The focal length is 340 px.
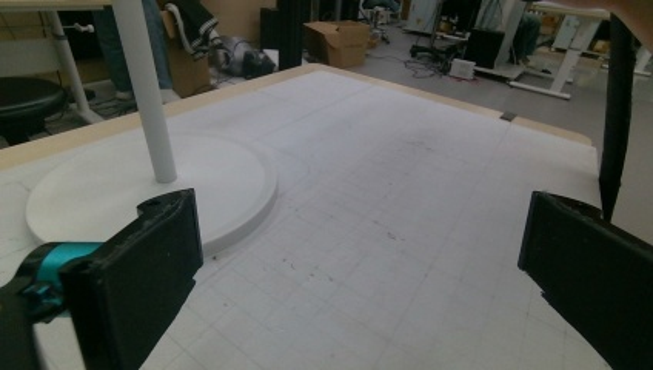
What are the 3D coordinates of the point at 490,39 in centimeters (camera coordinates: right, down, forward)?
(144.0, -128.1, 292.0)

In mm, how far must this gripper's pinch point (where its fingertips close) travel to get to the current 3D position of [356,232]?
184

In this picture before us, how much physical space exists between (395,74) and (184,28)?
171.1 cm

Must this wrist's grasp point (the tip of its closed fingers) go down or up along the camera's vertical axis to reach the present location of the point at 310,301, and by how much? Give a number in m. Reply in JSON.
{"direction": "down", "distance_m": 0.072}

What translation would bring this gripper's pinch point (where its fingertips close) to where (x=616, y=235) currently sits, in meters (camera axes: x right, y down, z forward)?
(0.045, 0.002, -0.051)

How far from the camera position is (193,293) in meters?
0.226

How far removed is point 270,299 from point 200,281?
5.2 cm

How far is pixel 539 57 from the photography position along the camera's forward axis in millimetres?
3384

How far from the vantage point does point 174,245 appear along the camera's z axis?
0.078m

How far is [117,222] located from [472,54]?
3.377m

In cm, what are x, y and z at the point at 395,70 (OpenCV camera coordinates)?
(61.1, -102.7, 298.6)

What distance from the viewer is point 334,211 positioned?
1.031ft

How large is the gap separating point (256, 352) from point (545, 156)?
1.481ft

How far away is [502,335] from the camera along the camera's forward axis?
220 millimetres

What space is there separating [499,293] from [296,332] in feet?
0.505

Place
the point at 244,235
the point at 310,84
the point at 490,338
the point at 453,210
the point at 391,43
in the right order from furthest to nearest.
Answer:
the point at 391,43 → the point at 310,84 → the point at 453,210 → the point at 244,235 → the point at 490,338

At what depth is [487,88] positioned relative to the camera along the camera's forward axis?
2788mm

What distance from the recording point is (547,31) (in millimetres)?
3377

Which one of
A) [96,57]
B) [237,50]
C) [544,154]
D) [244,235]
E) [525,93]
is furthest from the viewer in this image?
[525,93]

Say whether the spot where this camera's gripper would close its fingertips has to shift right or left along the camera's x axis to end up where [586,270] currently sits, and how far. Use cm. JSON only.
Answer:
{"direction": "right", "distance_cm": 4.3}

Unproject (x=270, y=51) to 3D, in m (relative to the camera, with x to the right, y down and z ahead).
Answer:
(-0.409, -0.968, 2.422)

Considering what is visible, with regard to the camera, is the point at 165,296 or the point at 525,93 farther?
the point at 525,93

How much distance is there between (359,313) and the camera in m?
0.225

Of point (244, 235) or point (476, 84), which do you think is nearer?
point (244, 235)

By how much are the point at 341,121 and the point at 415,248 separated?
0.262 metres

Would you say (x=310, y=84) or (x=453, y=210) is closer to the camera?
(x=453, y=210)

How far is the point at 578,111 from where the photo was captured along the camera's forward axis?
252.5 cm
